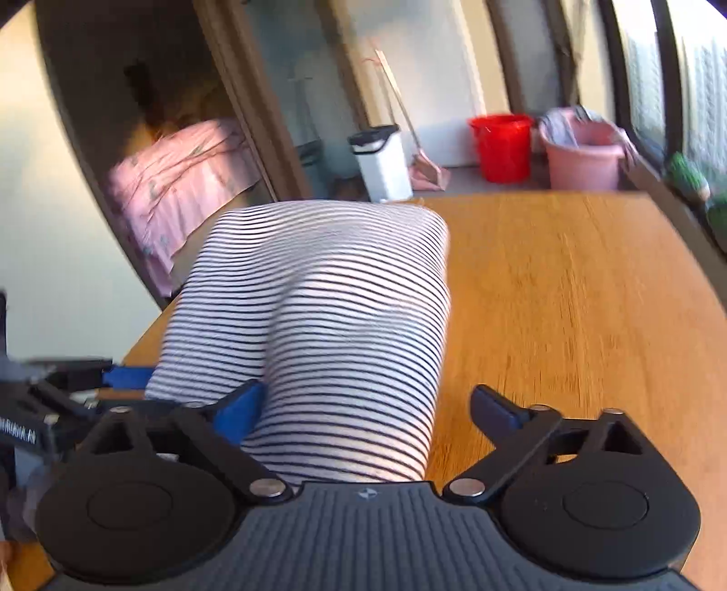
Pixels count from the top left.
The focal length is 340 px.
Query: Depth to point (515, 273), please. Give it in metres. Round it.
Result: 0.23 metres
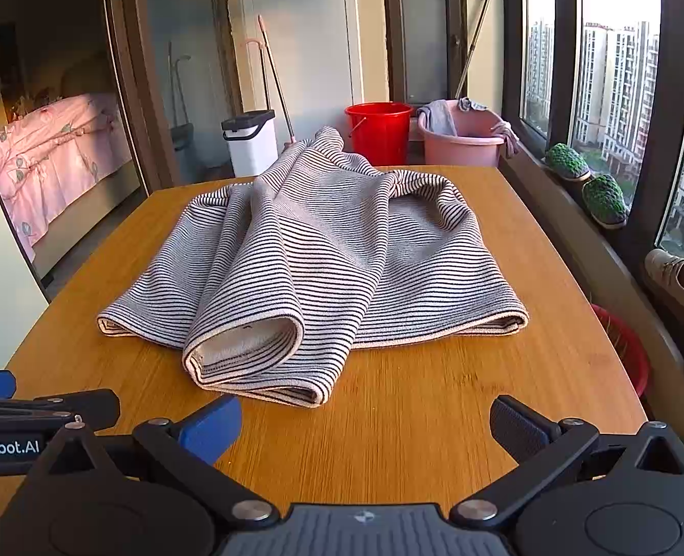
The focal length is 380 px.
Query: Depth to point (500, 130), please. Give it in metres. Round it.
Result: 1.48 metres
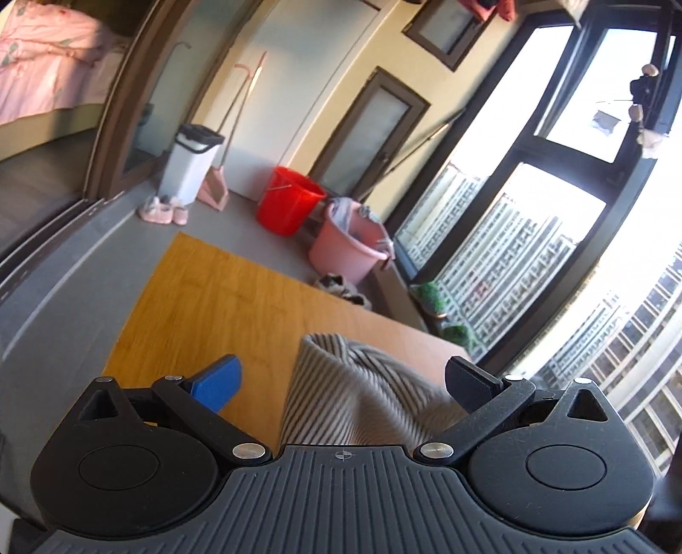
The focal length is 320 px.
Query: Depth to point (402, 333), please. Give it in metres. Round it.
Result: 0.50 metres
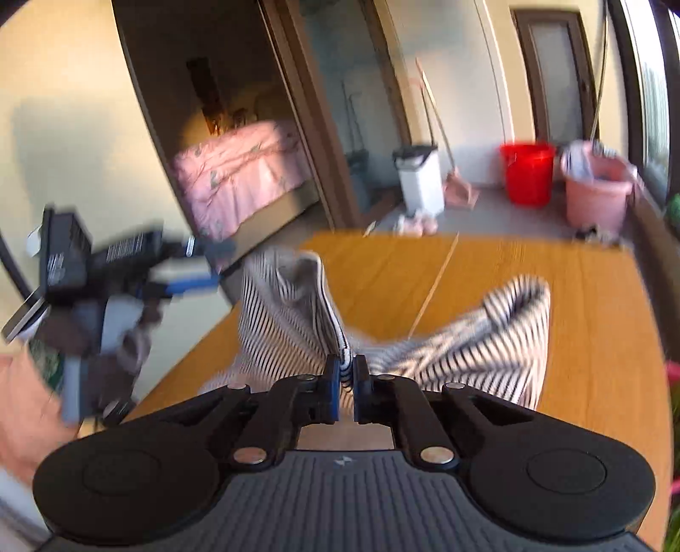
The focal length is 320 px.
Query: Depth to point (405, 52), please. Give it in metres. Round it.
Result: 1.52 metres
